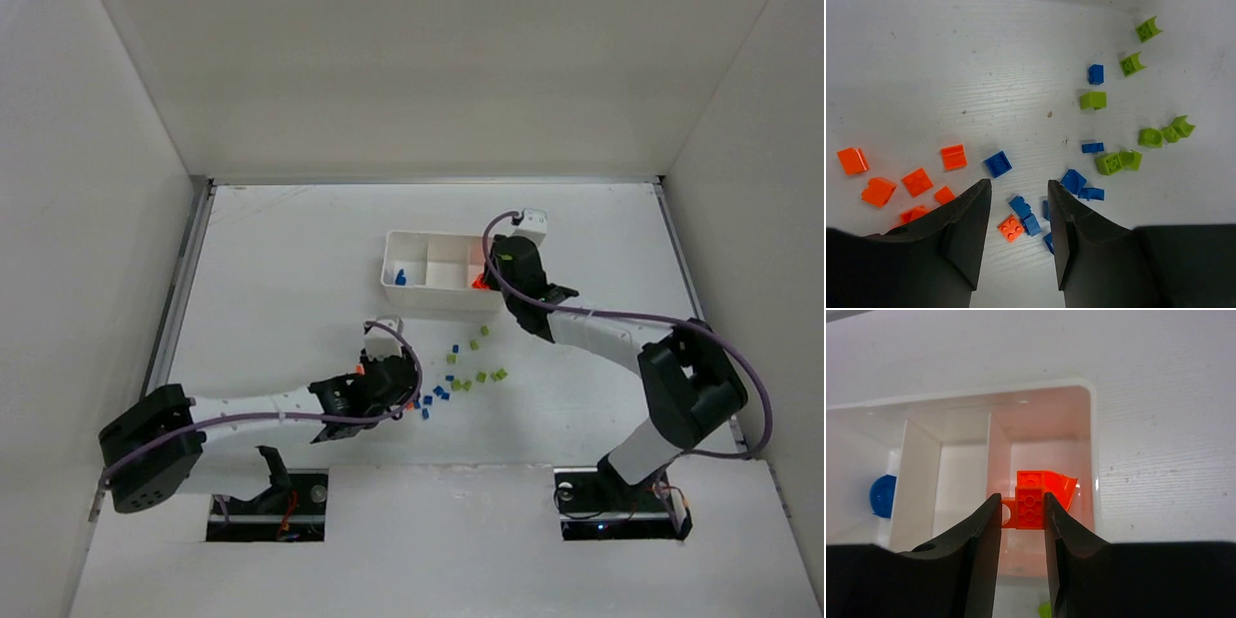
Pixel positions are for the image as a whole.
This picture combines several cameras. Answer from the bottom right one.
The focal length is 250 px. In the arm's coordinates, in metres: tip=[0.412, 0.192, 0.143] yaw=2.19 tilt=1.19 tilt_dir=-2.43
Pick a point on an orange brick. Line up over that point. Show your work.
Orange brick: at (1029, 509)
Going straight down, the gripper lands at: (1023, 498)
Error right in the picture ≈ 0.006 m
Error up in the picture ≈ -0.007 m
Picture right, in the arm's axes = (cos(yaw), sin(yaw)) = (cos(2.19), sin(2.19)) = (-0.580, 0.814)
Picture up, in the arm's axes = (-sin(yaw), cos(yaw)) = (-0.814, -0.580)
Move = error right × picture right + error up × picture up = 0.006 × (-0.580, 0.814) + (-0.007) × (-0.814, -0.580) = (0.002, 0.009) m
Target = tip + move = (0.412, 0.192) + (0.002, 0.009) = (0.414, 0.201) m
Distance to move = √(0.002² + 0.009²) = 0.009 m
Already lined up (within 0.02 m)? 0.009 < 0.02, so yes
